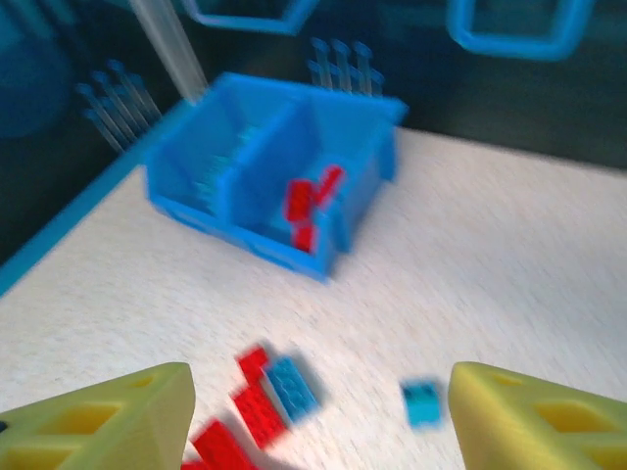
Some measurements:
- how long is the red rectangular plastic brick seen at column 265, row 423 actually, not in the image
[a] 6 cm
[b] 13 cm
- [a] 6 cm
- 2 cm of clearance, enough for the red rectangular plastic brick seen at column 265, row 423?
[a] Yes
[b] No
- [b] No
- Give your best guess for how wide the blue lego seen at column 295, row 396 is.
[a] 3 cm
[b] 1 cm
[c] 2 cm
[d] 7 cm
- [a] 3 cm
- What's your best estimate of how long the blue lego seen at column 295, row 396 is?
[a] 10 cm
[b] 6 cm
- [b] 6 cm
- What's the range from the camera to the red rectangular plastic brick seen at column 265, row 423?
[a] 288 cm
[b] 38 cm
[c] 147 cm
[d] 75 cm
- [b] 38 cm
